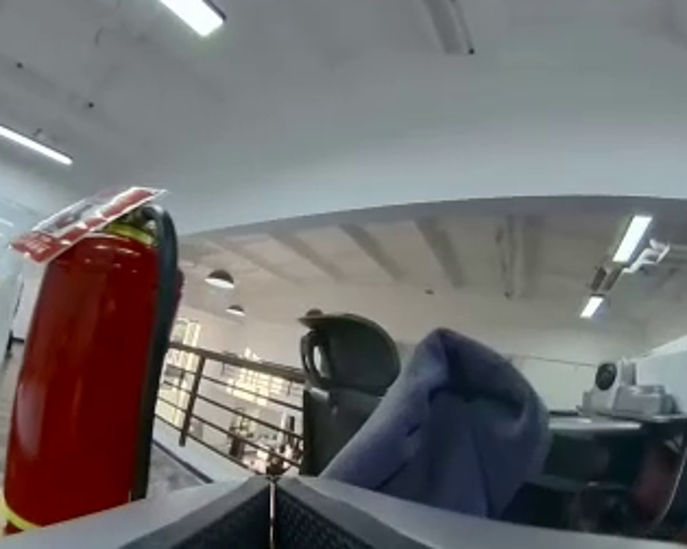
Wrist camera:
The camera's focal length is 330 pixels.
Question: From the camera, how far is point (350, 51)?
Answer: It's 9.0 ft away.

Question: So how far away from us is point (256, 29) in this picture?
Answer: 8.4 ft.

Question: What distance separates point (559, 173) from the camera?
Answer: Roughly 6.1 ft from the viewpoint.

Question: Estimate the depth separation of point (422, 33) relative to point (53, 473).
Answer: Depth difference is 7.4 ft.

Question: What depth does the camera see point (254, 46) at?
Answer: Somewhere near 9.0 ft.

